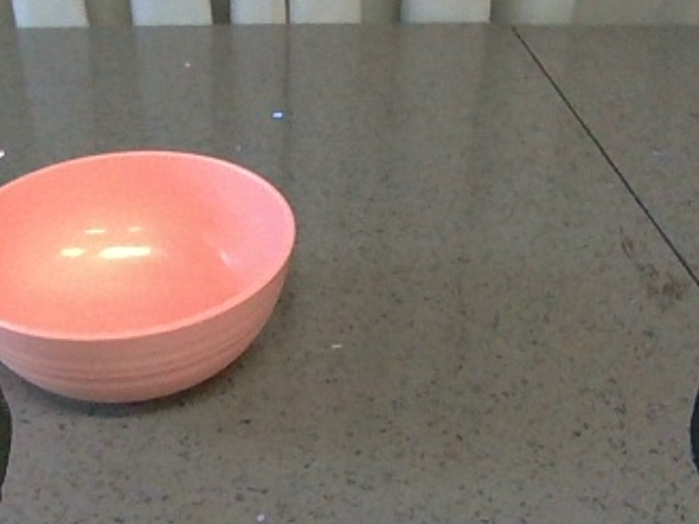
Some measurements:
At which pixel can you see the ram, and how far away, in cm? No ram in this image
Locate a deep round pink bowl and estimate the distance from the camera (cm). (118,267), 38.0 cm
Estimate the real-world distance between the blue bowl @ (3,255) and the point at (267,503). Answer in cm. Not in frame
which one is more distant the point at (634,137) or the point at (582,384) point at (634,137)
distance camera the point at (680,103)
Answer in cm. 58.9
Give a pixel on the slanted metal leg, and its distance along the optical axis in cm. Not in view
